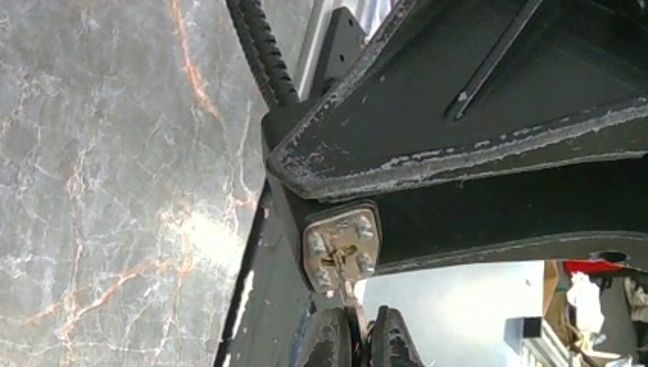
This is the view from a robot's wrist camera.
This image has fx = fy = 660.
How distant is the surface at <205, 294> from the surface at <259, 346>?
2.2 inches
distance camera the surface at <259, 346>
16.3 inches
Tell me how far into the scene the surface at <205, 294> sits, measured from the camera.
15.2 inches
